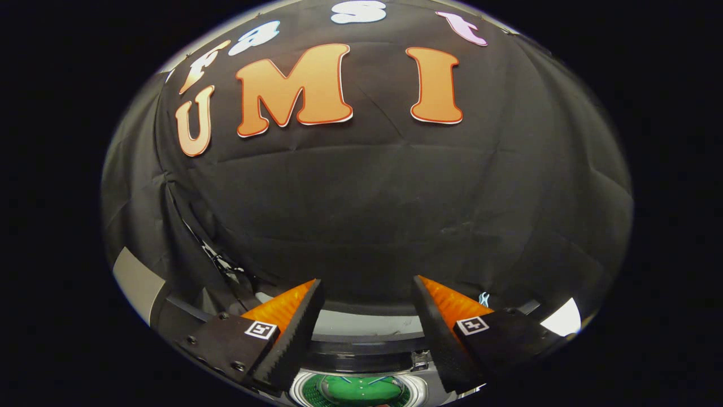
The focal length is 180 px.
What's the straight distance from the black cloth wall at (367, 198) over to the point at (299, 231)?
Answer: About 31.0 centimetres, straight-line.
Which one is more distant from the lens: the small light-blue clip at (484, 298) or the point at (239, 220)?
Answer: The small light-blue clip at (484, 298) is further.
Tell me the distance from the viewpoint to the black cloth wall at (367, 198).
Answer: It's 57.6 centimetres away.
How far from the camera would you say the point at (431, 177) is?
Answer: 53.1 centimetres, roughly.
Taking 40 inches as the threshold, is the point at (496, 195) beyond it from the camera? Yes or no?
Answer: No
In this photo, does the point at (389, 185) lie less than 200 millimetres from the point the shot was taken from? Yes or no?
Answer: No
